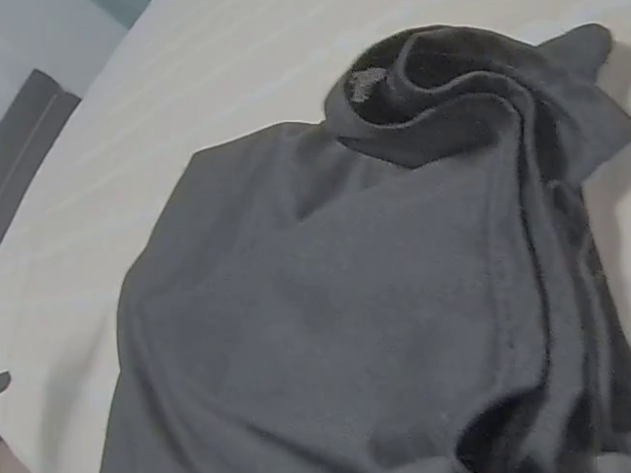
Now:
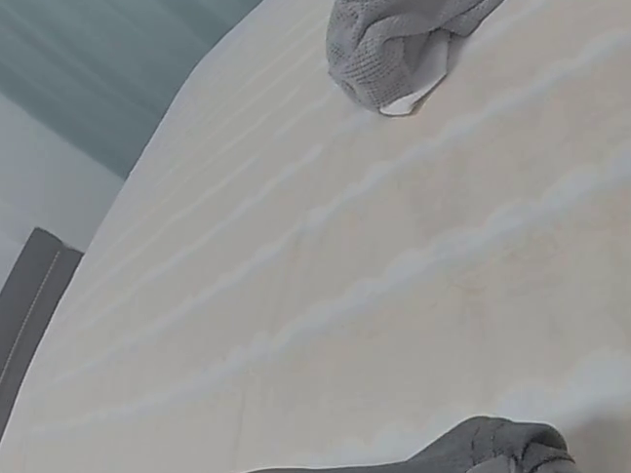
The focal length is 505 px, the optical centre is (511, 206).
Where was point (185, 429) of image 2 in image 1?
[257, 118]
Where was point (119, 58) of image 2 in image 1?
out of view
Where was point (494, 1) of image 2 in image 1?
out of view
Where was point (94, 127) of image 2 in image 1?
out of view
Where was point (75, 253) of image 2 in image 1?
[73, 93]
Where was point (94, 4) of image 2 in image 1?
out of view
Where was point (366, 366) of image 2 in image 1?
[453, 21]
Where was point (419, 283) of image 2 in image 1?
out of view
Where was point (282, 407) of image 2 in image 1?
hidden
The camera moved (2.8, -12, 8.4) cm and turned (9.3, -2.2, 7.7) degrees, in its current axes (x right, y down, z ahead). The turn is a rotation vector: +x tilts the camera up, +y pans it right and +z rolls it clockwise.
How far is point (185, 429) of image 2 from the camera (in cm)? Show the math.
In image 1: (257, 118)
Lens distortion: too large to triangulate
Depth by eye ~ 26.2 cm
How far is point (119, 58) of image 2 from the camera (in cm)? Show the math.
In image 1: out of view, so can't triangulate
Depth by eye ~ 163.6 cm
